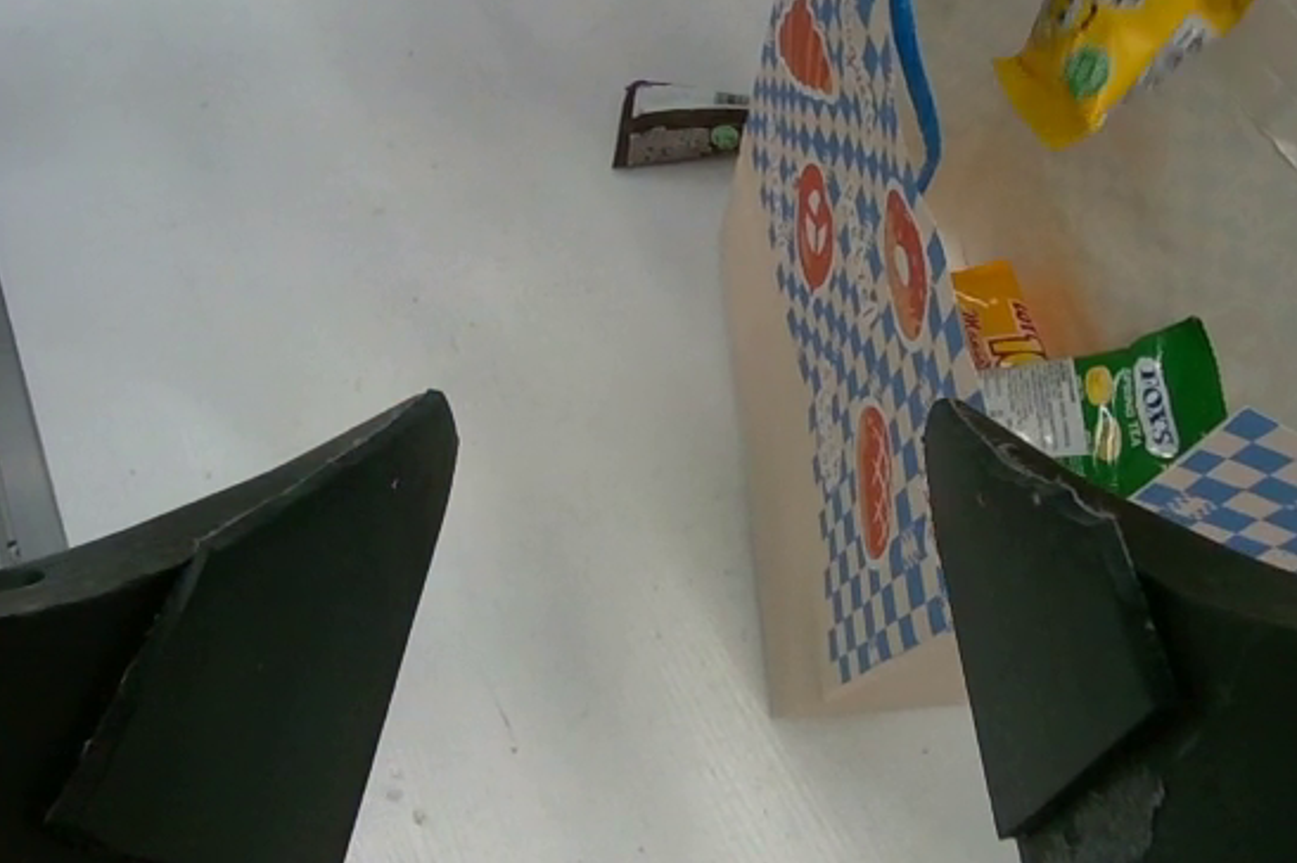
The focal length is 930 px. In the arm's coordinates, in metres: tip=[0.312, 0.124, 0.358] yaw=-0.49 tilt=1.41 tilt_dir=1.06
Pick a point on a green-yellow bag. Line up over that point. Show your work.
Green-yellow bag: pixel (1120, 411)
Where the gripper would land: (642, 707)
Offset right in the picture ~ 0.203 m
Offset up in the picture ~ 0.110 m
Picture right, in the arm's axes = (cos(yaw), sin(yaw)) = (cos(-0.49), sin(-0.49)) = (0.882, -0.471)
Picture up, in the arm's axes = (-sin(yaw), cos(yaw)) = (0.471, 0.882)
Move = offset right * picture right + offset up * picture up = 0.203 * (0.882, -0.471) + 0.110 * (0.471, 0.882) = (0.231, 0.001) m
Goal = tip + move = (0.312, 0.124) + (0.231, 0.001) = (0.543, 0.125) m
Length of the move = sqrt(0.231**2 + 0.001**2) = 0.231 m
Already lined up (within 0.02 m)? 0.231 >= 0.02, so no
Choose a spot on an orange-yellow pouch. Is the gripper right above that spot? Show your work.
Orange-yellow pouch: pixel (994, 316)
Where the gripper would land: (642, 707)
Offset right in the picture ~ 0.171 m
Offset up in the picture ~ 0.183 m
Picture right, in the arm's axes = (cos(yaw), sin(yaw)) = (cos(-0.49), sin(-0.49)) = (0.882, -0.471)
Picture up, in the arm's axes = (-sin(yaw), cos(yaw)) = (0.471, 0.882)
Move = offset right * picture right + offset up * picture up = 0.171 * (0.882, -0.471) + 0.183 * (0.471, 0.882) = (0.237, 0.081) m
Goal = tip + move = (0.312, 0.124) + (0.237, 0.081) = (0.549, 0.205) m
Length of the move = sqrt(0.237**2 + 0.081**2) = 0.250 m
Lined up (within 0.02 m)? 0.250 >= 0.02, so no
